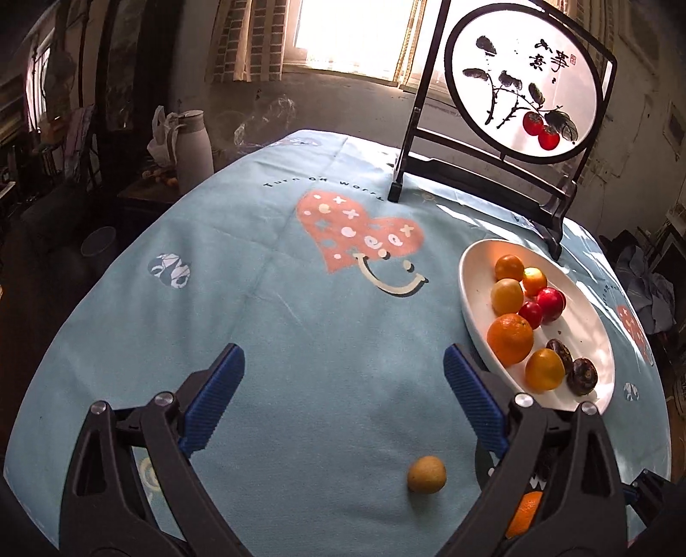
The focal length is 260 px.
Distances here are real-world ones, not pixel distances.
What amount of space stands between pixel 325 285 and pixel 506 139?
401mm

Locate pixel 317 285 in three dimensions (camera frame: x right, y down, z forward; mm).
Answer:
(-22, 12, 232)

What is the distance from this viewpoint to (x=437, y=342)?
21.5 cm

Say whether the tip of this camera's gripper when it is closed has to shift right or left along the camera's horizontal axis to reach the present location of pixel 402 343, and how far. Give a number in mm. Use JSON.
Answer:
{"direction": "right", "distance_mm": 49}

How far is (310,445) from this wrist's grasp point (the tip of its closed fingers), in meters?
0.080

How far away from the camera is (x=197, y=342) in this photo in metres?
0.171

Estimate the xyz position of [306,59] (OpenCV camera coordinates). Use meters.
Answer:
(-0.144, -0.843, 0.789)

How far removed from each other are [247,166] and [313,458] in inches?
15.28

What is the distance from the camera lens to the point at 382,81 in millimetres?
800

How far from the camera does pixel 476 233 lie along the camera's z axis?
1.165ft

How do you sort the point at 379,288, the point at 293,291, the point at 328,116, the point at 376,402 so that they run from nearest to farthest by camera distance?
the point at 376,402, the point at 293,291, the point at 379,288, the point at 328,116

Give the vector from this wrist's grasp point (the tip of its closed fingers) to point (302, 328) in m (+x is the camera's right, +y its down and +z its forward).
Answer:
(-0.031, 0.010, 0.069)

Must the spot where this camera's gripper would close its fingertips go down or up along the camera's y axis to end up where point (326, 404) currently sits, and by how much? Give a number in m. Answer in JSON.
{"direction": "down", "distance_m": 0.055}

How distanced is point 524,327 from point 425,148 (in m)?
0.961

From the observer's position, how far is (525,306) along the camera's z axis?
0.230 m

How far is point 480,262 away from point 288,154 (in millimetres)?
362

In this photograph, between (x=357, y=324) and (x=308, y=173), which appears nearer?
(x=357, y=324)

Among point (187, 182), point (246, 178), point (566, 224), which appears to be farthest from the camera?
point (187, 182)

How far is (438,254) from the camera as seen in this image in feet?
0.992

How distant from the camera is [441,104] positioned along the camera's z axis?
826 mm

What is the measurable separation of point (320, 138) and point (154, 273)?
48.3 centimetres

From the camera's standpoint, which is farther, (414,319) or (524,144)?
(524,144)

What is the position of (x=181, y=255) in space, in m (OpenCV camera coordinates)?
(-0.154, -0.016, 0.218)

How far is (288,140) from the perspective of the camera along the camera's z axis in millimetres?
503

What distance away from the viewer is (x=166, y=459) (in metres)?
0.042

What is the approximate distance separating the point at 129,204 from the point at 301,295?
3.321 ft

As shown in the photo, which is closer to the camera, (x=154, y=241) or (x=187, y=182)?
(x=154, y=241)
